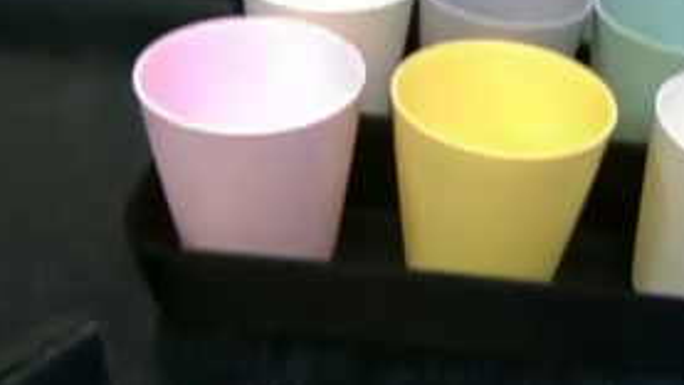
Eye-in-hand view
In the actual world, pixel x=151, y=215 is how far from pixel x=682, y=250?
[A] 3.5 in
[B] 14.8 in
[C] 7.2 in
[C] 7.2 in
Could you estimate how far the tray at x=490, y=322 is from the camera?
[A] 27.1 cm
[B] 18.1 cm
[A] 27.1 cm
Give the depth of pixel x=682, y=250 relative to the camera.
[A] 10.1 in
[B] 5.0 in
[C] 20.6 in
[A] 10.1 in
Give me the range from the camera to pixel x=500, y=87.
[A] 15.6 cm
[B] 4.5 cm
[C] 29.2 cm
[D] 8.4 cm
[C] 29.2 cm
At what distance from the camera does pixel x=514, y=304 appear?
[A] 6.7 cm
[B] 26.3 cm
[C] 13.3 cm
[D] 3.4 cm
[B] 26.3 cm
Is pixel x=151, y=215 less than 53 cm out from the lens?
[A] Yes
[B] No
[A] Yes
